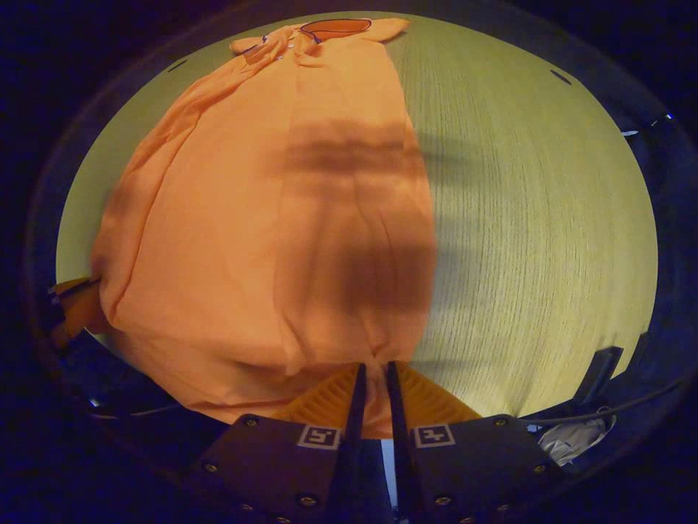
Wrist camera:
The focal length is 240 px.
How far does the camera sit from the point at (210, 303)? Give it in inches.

5.4 inches.

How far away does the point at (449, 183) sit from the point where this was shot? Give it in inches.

5.1 inches.

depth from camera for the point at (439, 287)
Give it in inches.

5.0 inches.

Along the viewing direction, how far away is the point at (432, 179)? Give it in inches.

5.1 inches.

